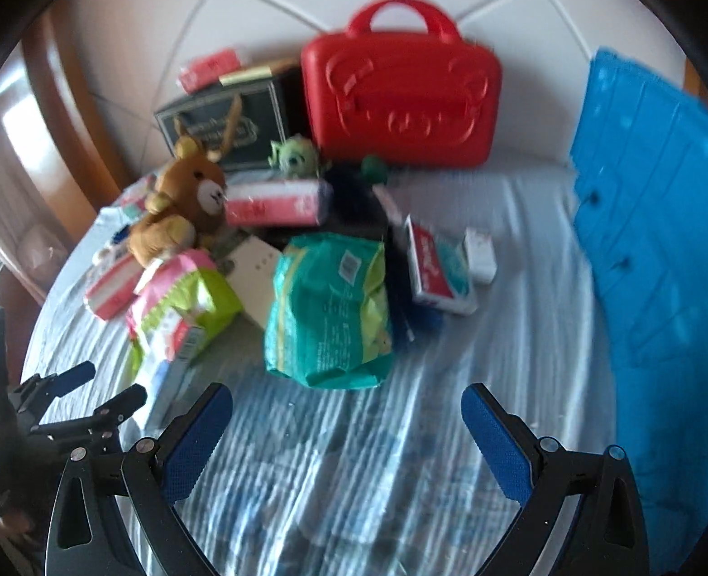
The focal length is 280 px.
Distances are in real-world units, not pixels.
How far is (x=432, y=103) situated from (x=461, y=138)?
73 mm

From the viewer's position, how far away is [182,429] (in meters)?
0.068

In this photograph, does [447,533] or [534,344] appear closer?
[447,533]

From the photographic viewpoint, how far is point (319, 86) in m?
0.300

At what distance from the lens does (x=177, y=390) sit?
0.226 metres

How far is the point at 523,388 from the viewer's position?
221 millimetres

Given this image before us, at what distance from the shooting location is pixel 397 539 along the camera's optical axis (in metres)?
0.154

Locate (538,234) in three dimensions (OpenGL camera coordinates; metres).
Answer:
(0.266, 0.080, -0.334)

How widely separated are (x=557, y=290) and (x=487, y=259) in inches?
4.21

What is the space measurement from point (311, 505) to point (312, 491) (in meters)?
0.012

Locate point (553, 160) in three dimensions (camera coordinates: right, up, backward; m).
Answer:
(0.470, 0.307, -0.482)

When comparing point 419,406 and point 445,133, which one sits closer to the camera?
point 419,406

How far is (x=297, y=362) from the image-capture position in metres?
0.204

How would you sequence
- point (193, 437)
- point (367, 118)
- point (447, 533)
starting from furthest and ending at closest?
point (367, 118), point (447, 533), point (193, 437)

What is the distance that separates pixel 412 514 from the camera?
0.552ft

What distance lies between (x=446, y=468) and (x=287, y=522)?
0.141 m

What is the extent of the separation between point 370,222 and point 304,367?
185mm

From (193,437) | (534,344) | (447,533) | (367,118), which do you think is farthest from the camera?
(367,118)

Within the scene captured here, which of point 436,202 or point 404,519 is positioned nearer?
point 404,519

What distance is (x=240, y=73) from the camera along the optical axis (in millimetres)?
312

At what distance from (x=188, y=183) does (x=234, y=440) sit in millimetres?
296

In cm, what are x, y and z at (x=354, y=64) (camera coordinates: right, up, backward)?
(0.2, 29.4, -27.9)

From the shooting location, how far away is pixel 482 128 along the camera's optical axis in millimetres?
344
